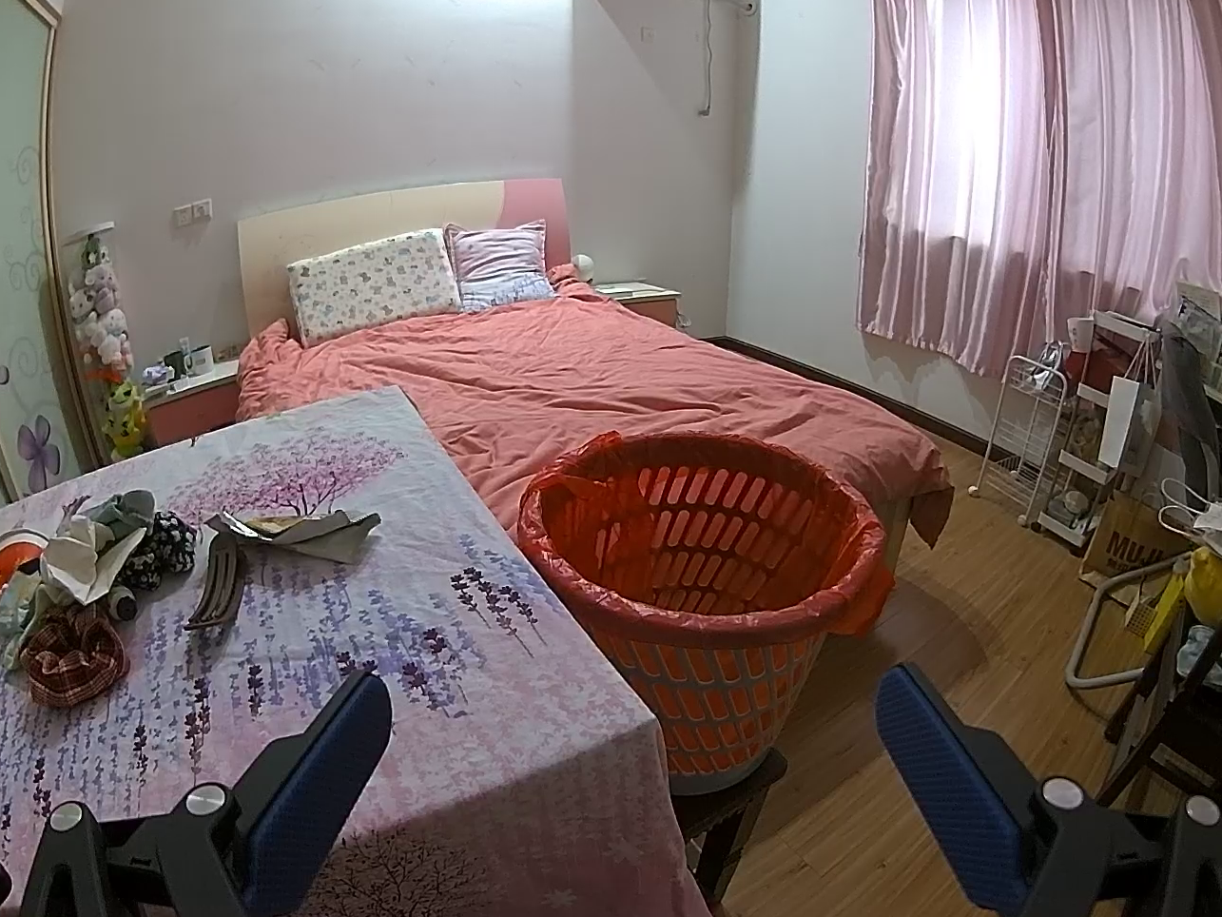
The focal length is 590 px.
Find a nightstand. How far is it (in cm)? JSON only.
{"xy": [667, 300], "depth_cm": 267.3}
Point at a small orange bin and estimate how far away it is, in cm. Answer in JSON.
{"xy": [709, 561], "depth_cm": 59.8}
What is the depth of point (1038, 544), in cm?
167.0
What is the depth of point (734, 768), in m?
0.430
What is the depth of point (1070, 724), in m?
1.014
